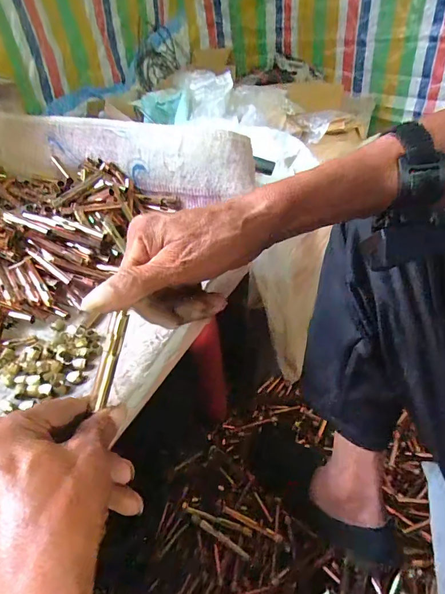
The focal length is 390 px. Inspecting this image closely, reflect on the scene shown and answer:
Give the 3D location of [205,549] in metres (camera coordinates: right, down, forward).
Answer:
(-0.025, 0.366, 0.560)

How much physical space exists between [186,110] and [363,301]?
0.604 metres

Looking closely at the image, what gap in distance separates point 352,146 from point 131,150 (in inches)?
25.98

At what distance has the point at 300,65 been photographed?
1.242 metres

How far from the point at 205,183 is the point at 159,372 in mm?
316

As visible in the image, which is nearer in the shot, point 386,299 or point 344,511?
point 386,299

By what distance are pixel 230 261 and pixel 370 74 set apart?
1.257 meters

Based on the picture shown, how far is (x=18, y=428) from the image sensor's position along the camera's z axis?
0.642 ft

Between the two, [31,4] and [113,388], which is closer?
[113,388]

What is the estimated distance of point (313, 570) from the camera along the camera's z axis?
58.4cm

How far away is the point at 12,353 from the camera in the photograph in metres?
0.435

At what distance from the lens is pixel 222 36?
1.468 meters

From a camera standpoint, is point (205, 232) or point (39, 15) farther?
point (39, 15)

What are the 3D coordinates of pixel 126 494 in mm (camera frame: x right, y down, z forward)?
(-57, 117, 229)

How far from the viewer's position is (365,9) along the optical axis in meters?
1.018

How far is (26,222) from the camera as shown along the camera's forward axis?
516mm

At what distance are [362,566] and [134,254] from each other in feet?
2.004

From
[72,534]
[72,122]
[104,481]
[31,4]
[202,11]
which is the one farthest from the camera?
[202,11]

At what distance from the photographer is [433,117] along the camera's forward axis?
28.6 cm

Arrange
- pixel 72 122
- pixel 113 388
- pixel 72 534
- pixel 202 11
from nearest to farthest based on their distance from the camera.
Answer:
pixel 72 534 → pixel 113 388 → pixel 72 122 → pixel 202 11

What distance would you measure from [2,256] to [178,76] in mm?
733

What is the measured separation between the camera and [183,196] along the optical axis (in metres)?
0.630

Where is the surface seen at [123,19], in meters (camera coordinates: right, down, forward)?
(-0.272, -0.764, 1.063)
